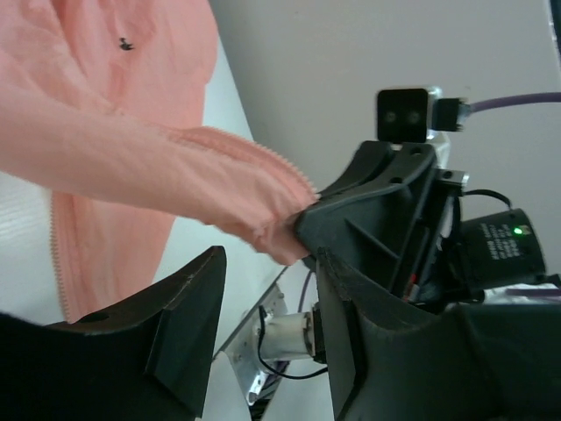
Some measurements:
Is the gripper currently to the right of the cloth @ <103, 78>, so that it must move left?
yes
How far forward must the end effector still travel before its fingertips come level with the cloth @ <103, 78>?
around 22.6 cm
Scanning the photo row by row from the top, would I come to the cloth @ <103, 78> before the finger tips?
yes
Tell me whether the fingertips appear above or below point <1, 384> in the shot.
above
